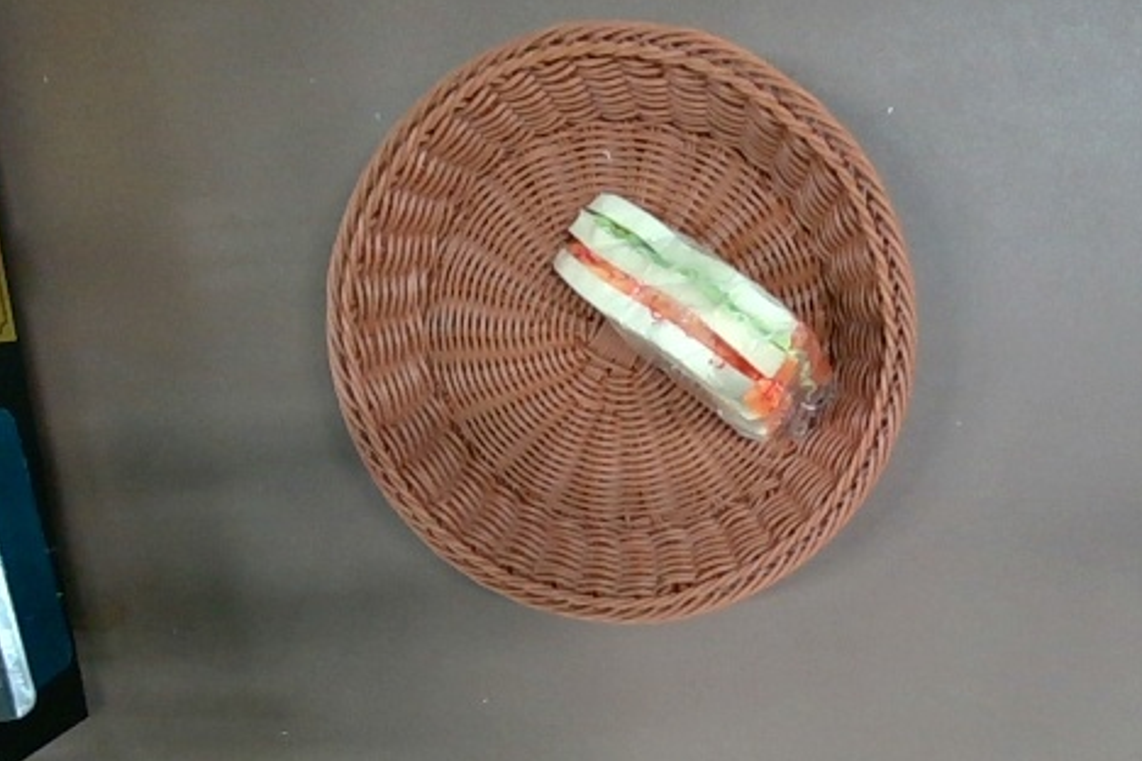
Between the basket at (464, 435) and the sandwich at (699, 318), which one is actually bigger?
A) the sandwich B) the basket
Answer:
B
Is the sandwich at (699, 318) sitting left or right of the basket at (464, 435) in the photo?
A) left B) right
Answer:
B
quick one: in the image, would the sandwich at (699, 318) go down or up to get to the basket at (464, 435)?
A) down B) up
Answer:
A
